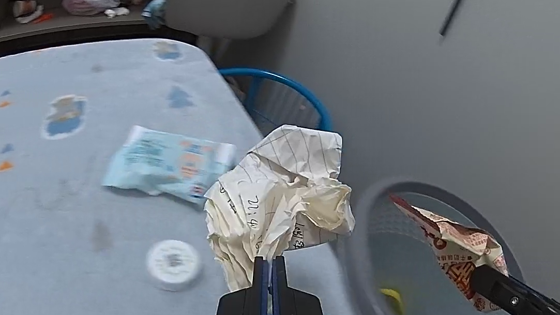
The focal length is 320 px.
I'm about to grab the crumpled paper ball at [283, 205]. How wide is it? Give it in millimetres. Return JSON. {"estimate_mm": 70}
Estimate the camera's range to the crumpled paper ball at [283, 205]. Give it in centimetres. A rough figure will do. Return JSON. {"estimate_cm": 14}
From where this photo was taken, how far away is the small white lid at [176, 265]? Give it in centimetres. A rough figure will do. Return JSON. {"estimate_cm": 22}
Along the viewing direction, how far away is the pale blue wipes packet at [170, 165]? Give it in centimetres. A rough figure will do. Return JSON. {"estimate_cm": 27}
